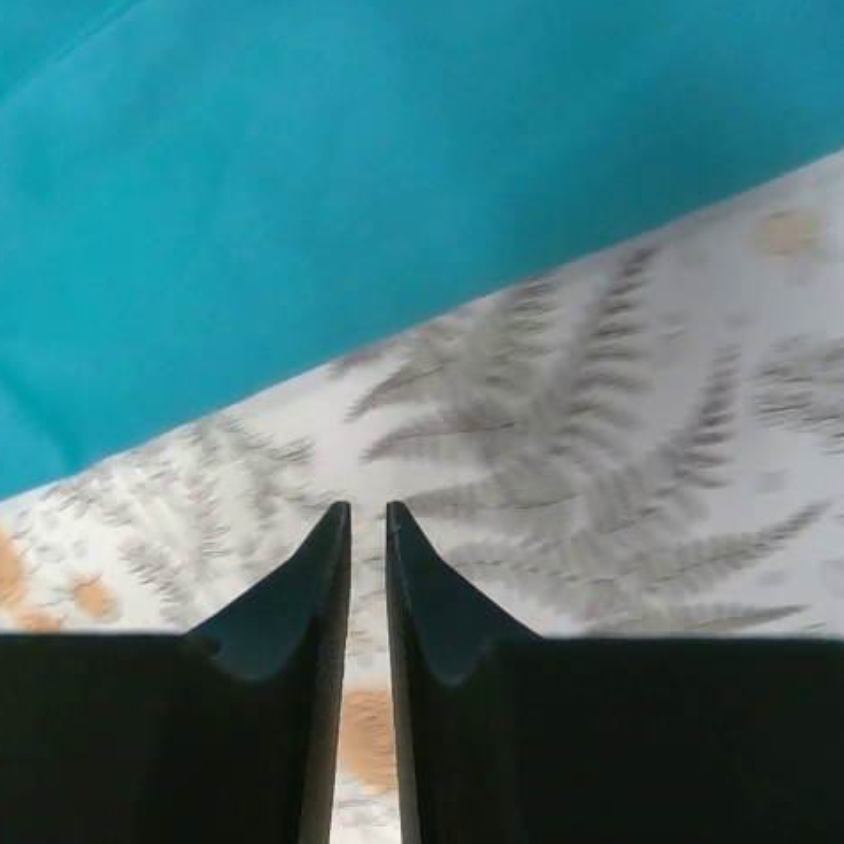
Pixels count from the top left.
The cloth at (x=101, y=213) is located 12cm from the end effector's fingertips.
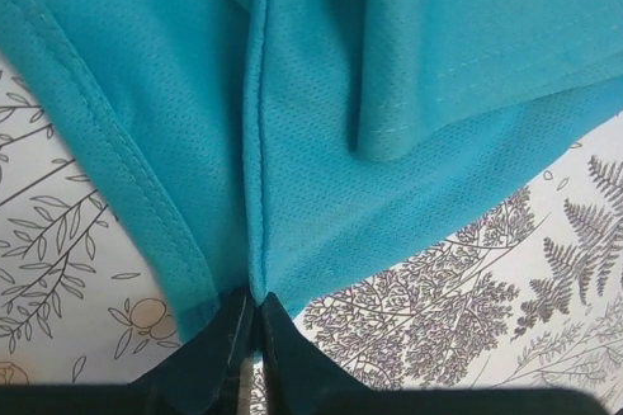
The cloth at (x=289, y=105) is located 6cm from the end effector's fingertips.
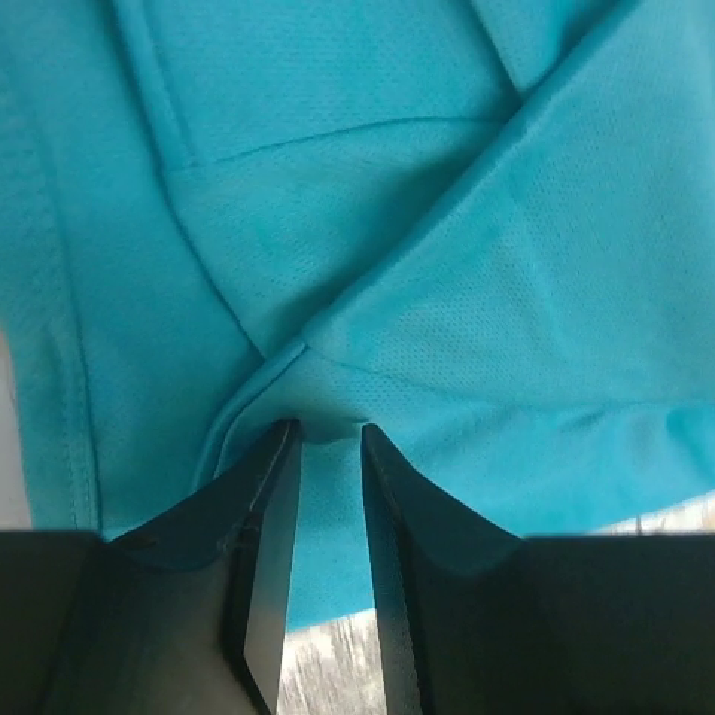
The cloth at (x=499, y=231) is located 6cm from the end effector's fingertips.
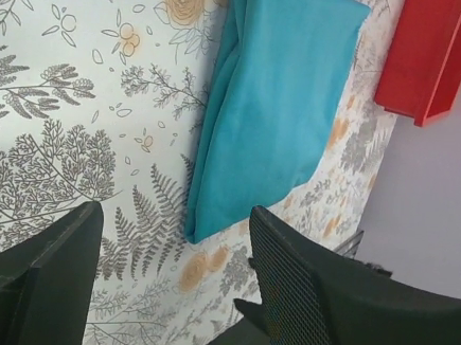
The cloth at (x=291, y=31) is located 21cm from the end effector's fingertips.
